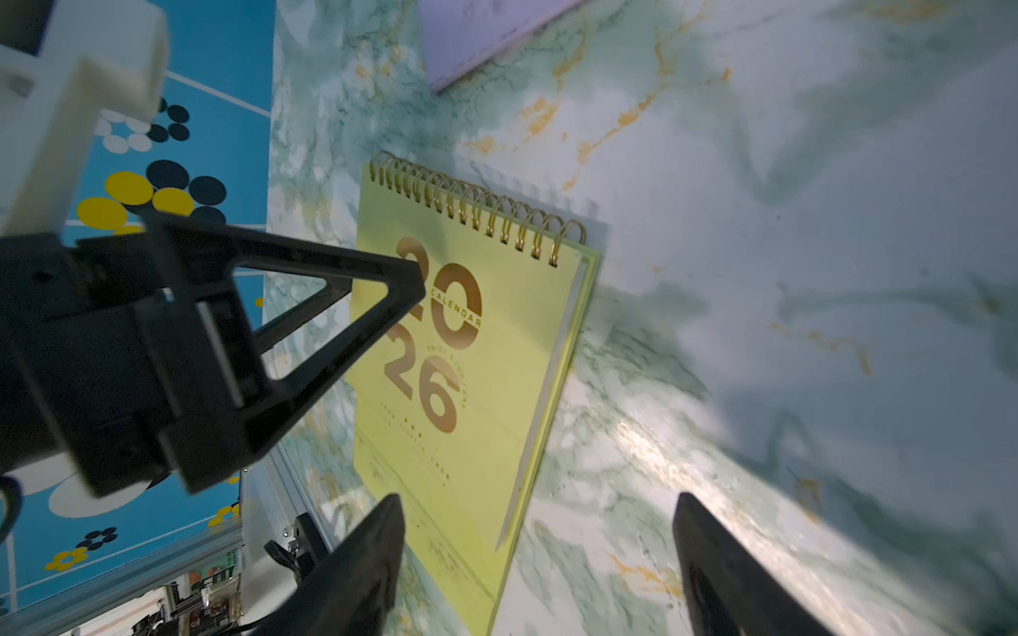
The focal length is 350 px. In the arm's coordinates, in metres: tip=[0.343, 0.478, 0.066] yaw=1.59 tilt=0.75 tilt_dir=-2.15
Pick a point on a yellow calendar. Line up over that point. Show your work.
Yellow calendar: pixel (457, 382)
Going straight down, the gripper lands at: (615, 445)
Offset right in the picture: about -0.086 m
Offset up in the picture: about 0.010 m
Picture right, in the arm's axes = (cos(yaw), sin(yaw)) = (cos(1.59), sin(1.59)) = (-0.019, 1.000)
Picture up, in the arm's axes = (-sin(yaw), cos(yaw)) = (-1.000, -0.019)
Move = offset right * picture right + offset up * picture up = -0.086 * (-0.019, 1.000) + 0.010 * (-1.000, -0.019) = (-0.008, -0.086) m
Goal = tip + move = (0.343, 0.478) + (-0.008, -0.086) = (0.335, 0.392) m
Length of the move = sqrt((-0.008)^2 + (-0.086)^2) = 0.086 m
Lined up before the move (within 0.02 m)? 0.086 >= 0.02, so no
